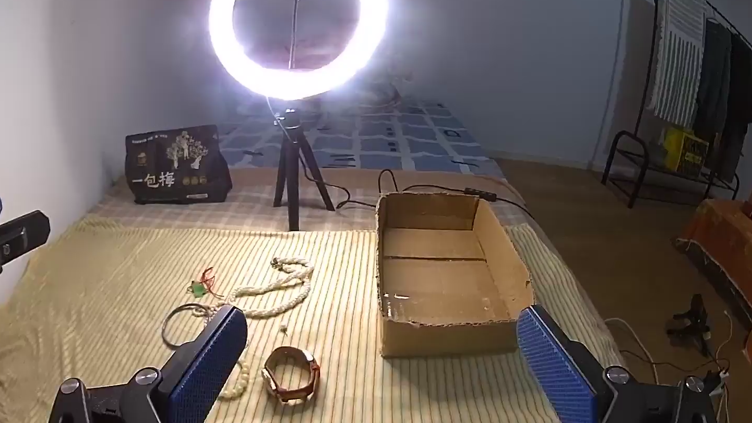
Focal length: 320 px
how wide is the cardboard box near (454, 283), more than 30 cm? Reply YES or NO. NO
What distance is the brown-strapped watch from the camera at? Around 30.5 cm
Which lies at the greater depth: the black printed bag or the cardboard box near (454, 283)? The black printed bag
